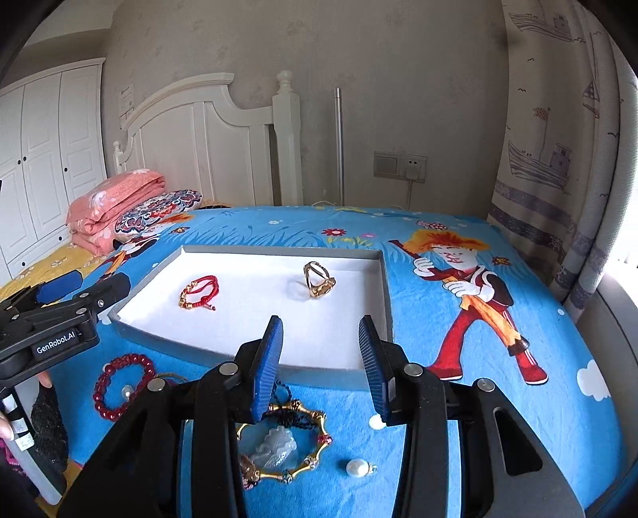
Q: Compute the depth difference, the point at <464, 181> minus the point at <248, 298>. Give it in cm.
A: 40.3 cm
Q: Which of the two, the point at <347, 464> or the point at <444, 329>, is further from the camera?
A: the point at <444, 329>
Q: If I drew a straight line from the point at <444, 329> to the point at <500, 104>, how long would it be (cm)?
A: 76.5 cm
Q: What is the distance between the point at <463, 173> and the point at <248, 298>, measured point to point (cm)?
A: 74.5 cm
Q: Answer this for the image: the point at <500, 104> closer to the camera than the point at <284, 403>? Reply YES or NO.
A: NO
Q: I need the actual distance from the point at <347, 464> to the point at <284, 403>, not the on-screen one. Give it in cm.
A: 6.5 cm
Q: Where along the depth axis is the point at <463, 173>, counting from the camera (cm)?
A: 65.9 cm
